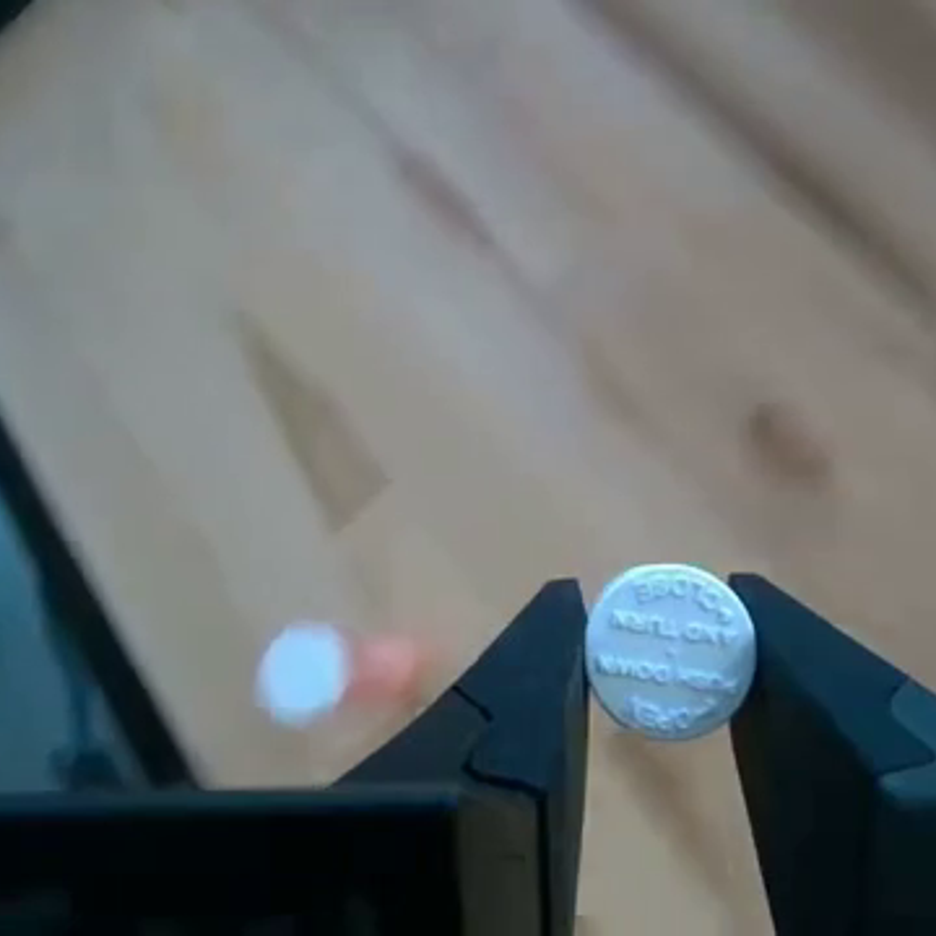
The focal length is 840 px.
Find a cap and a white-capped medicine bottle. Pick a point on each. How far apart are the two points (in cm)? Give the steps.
Cap: pixel (609, 659), depth ≈ 9.1 cm
White-capped medicine bottle: pixel (669, 648), depth ≈ 9.1 cm
Gap in the image plane ≈ 0.7 cm
Depth gap = 9.1 - 9.1 = 0.0 cm
Distance = √(gap in the image plane² + depth gap²) = √(0.7² + 0.0²) = 0.7 cm
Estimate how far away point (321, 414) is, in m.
0.342
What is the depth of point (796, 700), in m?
0.074
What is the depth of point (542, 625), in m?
0.089
